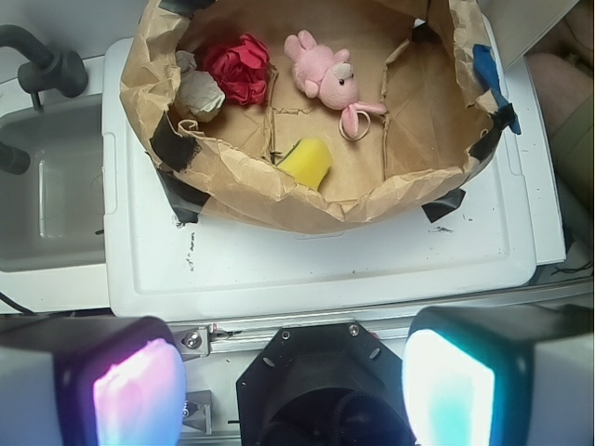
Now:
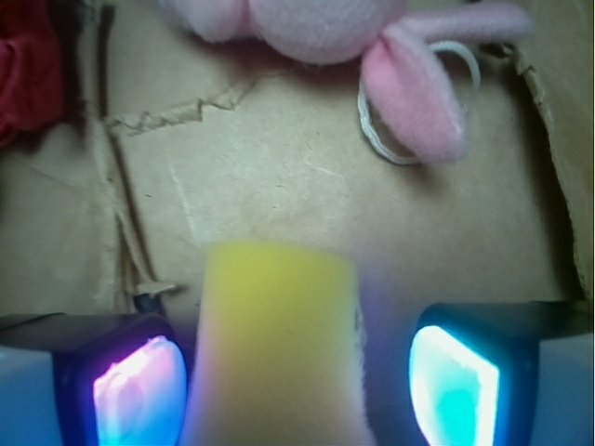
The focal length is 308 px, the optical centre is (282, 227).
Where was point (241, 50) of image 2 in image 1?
[313, 99]
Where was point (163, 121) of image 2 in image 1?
[287, 112]
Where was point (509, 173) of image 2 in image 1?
[377, 149]
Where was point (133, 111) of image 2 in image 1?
[279, 107]
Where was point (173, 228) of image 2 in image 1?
[283, 140]
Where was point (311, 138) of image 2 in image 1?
[326, 127]
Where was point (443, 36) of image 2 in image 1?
[361, 109]
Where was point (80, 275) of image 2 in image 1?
[253, 146]
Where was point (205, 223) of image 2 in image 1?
[292, 141]
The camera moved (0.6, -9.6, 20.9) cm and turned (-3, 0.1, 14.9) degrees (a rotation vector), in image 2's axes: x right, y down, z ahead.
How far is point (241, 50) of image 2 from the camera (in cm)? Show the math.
Same point in image 1: (313, 99)
Lens distortion: small
Without the rotation = (313, 99) rotated by (3, -0.1, -14.9) degrees = (276, 76)
Shift in x = 276 − 241 = 35 px
Pixels from centre = 276 − 282 = -6 px
Depth = (focal length × move right − pixels from centre × move ahead) ÷ shift = (308 × 0.6 − (-6) × 20.9) ÷ 35 = (184.8 − (-125.4)) ÷ 35 = 310.2 ÷ 35 = 8.9 cm
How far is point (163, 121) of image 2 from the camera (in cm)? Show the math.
Same point in image 1: (287, 112)
Lens distortion: small
Without the rotation = (287, 112) rotated by (3, -0.1, -14.9) degrees = (254, 96)
Shift in x = 254 − 163 = 91 px
Pixels from centre = 254 − 282 = -28 px
Depth = (focal length × move right − pixels from centre × move ahead) ÷ shift = (308 × 0.6 − (-28) × 20.9) ÷ 91 = (184.8 − (-585.2)) ÷ 91 = 770 ÷ 91 = 8.5 cm
